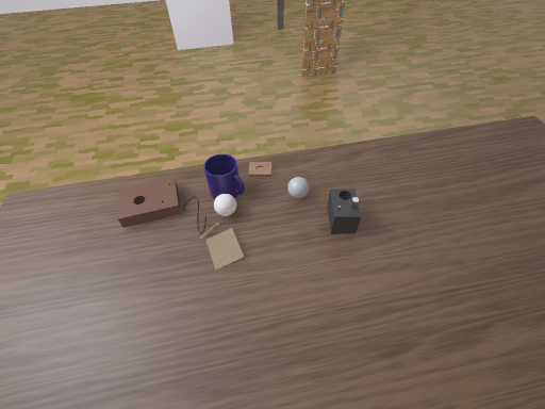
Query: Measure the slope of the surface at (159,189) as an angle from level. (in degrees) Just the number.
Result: 0
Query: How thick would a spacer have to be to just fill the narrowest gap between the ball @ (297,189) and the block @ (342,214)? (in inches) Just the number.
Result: 2
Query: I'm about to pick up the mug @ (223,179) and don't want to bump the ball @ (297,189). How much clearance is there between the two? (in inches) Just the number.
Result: 4
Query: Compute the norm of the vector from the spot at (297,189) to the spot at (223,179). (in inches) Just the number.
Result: 7
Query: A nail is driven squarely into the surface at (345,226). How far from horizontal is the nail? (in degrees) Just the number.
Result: 0
